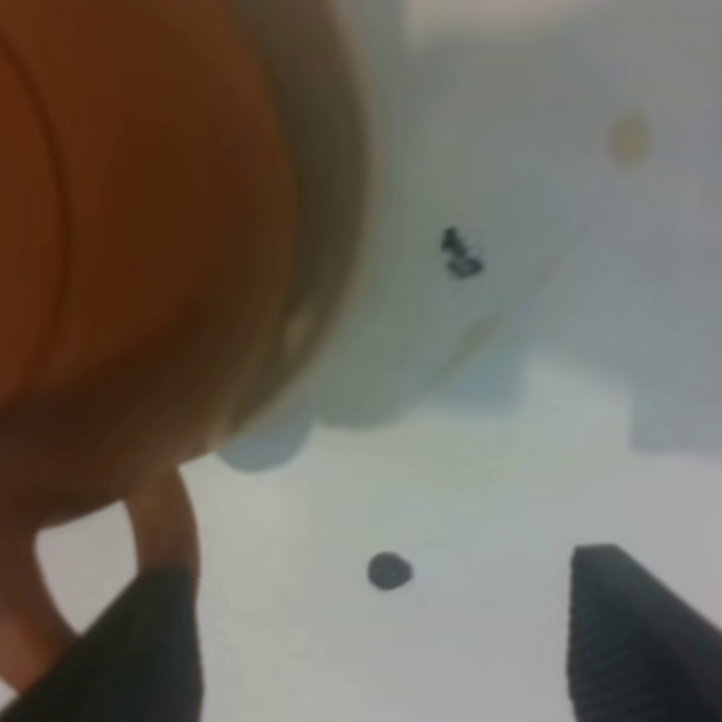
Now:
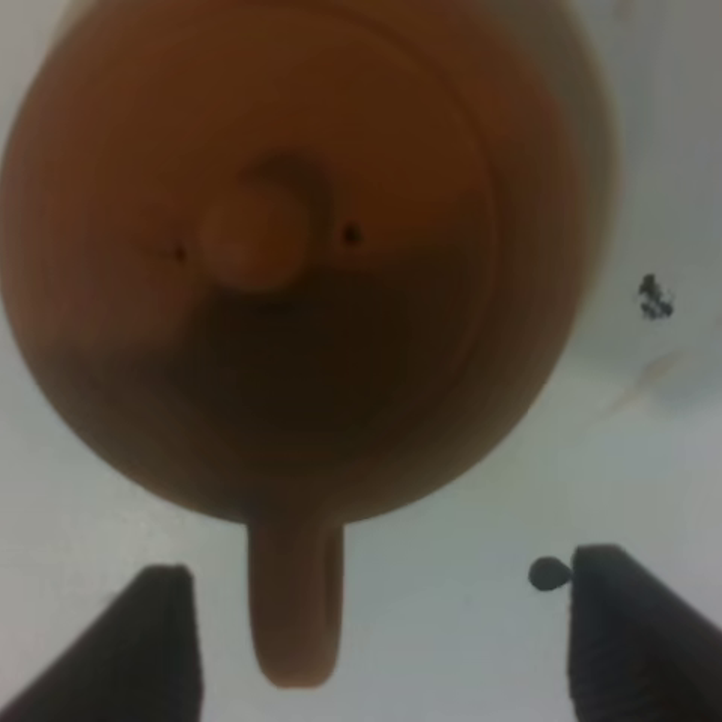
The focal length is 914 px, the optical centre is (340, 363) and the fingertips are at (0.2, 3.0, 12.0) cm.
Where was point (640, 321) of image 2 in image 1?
[447, 281]
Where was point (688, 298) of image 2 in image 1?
[496, 251]
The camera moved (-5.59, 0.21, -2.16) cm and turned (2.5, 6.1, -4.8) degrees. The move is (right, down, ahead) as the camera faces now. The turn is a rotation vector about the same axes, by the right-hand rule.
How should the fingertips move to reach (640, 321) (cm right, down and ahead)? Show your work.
In image 1: (447, 281)
Lens distortion: small
With the camera's turn undone = (447, 281) rotated by (-2.5, -6.1, 4.8) degrees = (354, 327)
Parallax in x = 354 - 640 = -286 px
Pixels from centre = 354 - 340 = 14 px
Depth = (focal length × move right - pixels from centre × move ahead) / parallax = (914 × (-5.59) - 14 × (-2.16)) / (-286) = (-5109.26 - (-30.24)) / (-286) = -5079.02 / (-286) = 17.8 cm
Right of the camera = (x - centre x) × depth / focal length = (640 - 340) × 17.8 / 914 = 5.8 cm
Down from the camera = (y - centre y) × depth / focal length = (321 - 363) × 17.8 / 914 = -0.8 cm
From the fingertips = (right, down, depth) - fingertips = (5.8, -0.8, 17.8) - (0.2, 3.0, 12.0) = (5.6, -3.8, 5.8) cm
Is that point where the fingertips would close? no
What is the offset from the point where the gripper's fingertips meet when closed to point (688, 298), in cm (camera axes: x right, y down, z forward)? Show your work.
In image 1: (496, 251)
Lens distortion: small
With the camera's turn undone = (496, 251) rotated by (-2.5, -6.1, 4.8) degrees = (404, 302)
Parallax in x = 404 - 688 = -284 px
Pixels from centre = 404 - 340 = 64 px
Depth = (focal length × move right - pixels from centre × move ahead) / parallax = (914 × (-5.59) - 64 × (-2.16)) / (-284) = (-5109.26 - (-138.24)) / (-284) = -4971.02 / (-284) = 17.5 cm
Right of the camera = (x - centre x) × depth / focal length = (688 - 340) × 17.5 / 914 = 6.7 cm
Down from the camera = (y - centre y) × depth / focal length = (298 - 363) × 17.5 / 914 = -1.2 cm
From the fingertips = (right, down, depth) - fingertips = (6.7, -1.2, 17.5) - (0.2, 3.0, 12.0) = (6.5, -4.2, 5.5) cm
Is that point where the fingertips would close? no
